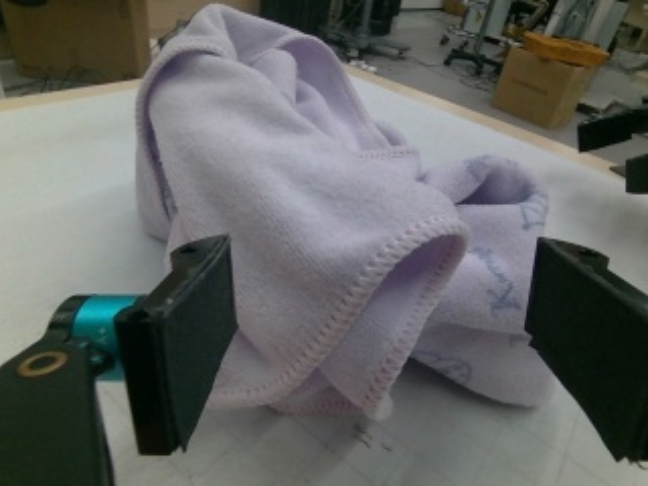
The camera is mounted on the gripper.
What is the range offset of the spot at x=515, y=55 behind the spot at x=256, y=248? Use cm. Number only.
242.0

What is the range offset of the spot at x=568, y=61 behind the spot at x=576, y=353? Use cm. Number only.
234.3

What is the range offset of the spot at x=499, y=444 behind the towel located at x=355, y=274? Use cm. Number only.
6.5

